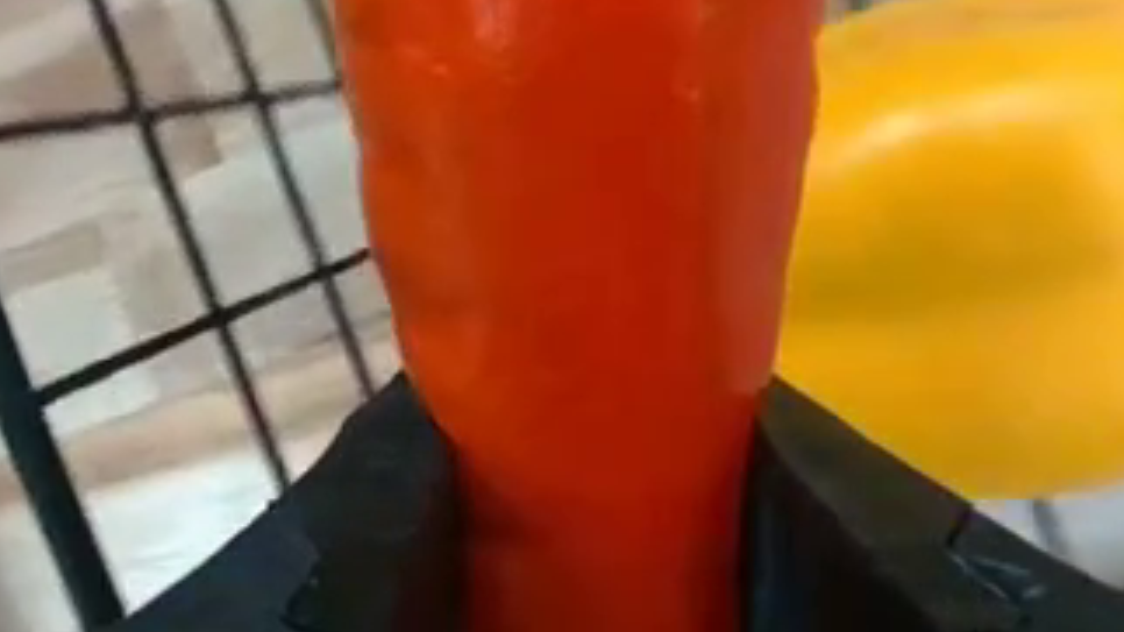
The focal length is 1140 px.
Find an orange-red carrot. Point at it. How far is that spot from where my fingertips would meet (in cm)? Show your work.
Where the fingertips would meet: at (589, 414), depth ≈ 11.0 cm
Orange-red carrot: at (560, 103), depth ≈ 7.5 cm
Ahead = object depth − fingertip depth = 7.5 − 11.0 = -3.5 cm
Right of the fingertips ≈ -0.5 cm
Down from the fingertips ≈ -2.7 cm
Straight-line distance = √(ahead² + right² + down²) = √((-3.5)² + (-0.5)² + (-2.7)²) = 4.4 cm
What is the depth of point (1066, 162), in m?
0.147
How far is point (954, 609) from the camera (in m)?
0.061
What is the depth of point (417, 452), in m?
0.085
